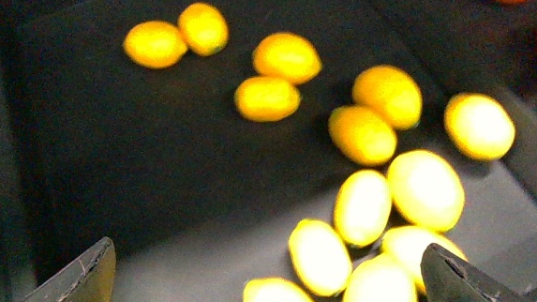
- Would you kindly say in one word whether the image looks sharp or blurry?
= Blurry
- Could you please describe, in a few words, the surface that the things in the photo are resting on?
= A dark, smooth surface
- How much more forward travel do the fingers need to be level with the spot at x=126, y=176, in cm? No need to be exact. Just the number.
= 34
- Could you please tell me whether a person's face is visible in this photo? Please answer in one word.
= No
